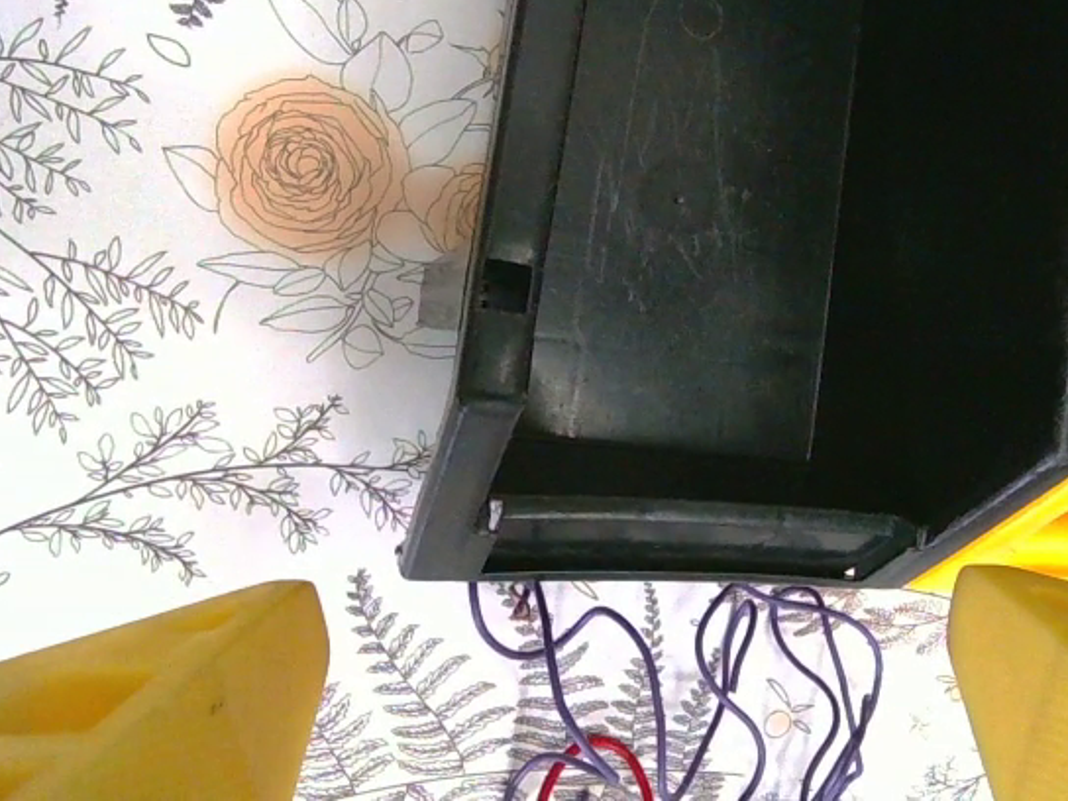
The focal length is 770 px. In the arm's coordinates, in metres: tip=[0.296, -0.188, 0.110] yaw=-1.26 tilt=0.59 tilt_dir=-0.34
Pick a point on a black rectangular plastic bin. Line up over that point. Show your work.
Black rectangular plastic bin: at (784, 319)
Where the gripper would land: (525, 520)
Gap right in the image ≈ 0.082 m
Gap up in the image ≈ 0.038 m
Image right, in the arm's axes = (cos(yaw), sin(yaw)) = (cos(-1.26), sin(-1.26)) = (0.306, -0.952)
Image up, in the arm's axes = (-sin(yaw), cos(yaw)) = (0.952, 0.306)
Move = gap right × image right + gap up × image up = 0.082 × (0.306, -0.952) + 0.038 × (0.952, 0.306) = (0.061, -0.066) m
Goal = tip + move = (0.296, -0.188) + (0.061, -0.066) = (0.357, -0.254) m
Length of the move = √(0.061² + (-0.066)²) = 0.090 m
Already lined up (within 0.02 m)? 0.090 ≥ 0.02, so no
